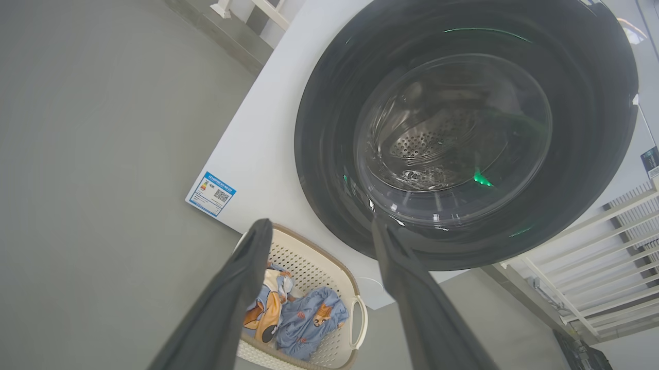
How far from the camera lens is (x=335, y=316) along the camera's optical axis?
0.472 metres

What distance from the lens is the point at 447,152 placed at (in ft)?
1.368

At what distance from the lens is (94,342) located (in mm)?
320

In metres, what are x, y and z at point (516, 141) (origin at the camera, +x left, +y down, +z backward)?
(-0.281, -0.056, -0.374)

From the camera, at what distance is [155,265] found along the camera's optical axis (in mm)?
423

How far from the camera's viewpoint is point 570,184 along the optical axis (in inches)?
13.83

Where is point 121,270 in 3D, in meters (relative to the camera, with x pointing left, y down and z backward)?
(0.322, 0.143, -0.385)

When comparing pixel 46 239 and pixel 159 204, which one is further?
pixel 159 204

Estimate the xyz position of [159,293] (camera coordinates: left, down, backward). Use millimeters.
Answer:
(275, 189, -406)

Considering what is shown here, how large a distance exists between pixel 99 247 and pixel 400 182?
49.8 cm

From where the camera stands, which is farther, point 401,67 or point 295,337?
point 295,337

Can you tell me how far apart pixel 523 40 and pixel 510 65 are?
0.036 m

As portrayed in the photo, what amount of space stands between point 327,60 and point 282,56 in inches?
2.47

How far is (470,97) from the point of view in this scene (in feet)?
1.169

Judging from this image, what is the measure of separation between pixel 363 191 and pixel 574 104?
0.984 ft

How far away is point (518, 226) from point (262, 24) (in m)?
0.871

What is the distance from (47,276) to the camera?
31.5 centimetres

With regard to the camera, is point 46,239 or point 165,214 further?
point 165,214

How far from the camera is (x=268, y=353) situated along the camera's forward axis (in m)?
0.358

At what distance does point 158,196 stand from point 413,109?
0.484 metres

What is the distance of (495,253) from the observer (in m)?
0.429
